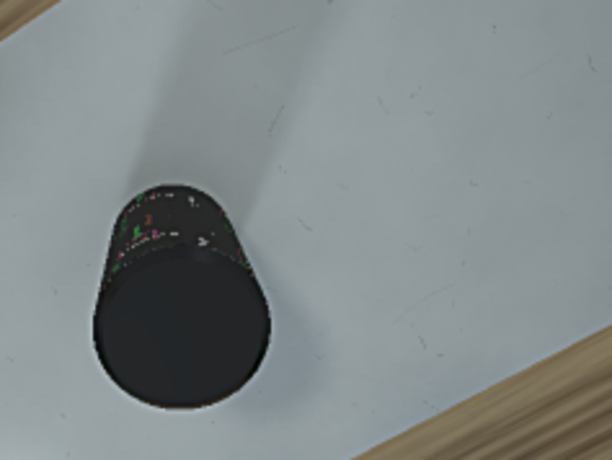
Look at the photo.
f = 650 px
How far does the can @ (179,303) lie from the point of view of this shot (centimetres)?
23 cm
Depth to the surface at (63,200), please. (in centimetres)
32 cm
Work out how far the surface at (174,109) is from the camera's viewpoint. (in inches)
13 in
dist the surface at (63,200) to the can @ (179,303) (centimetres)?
14 cm
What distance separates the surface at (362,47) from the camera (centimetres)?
34 cm
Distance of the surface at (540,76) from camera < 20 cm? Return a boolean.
false
